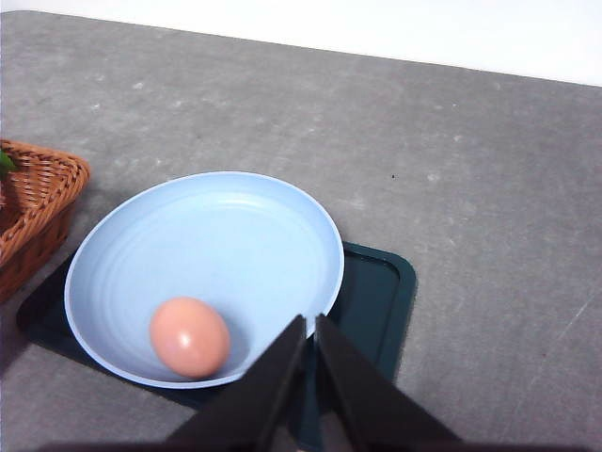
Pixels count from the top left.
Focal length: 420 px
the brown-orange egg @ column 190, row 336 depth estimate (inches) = 10.0
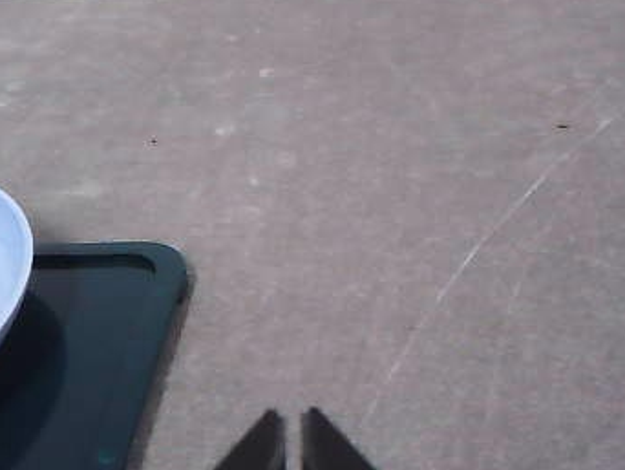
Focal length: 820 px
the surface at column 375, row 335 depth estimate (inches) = 12.5
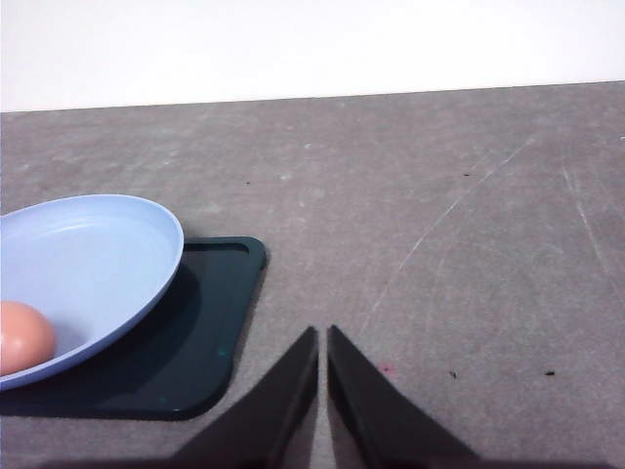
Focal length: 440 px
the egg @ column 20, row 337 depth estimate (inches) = 9.6
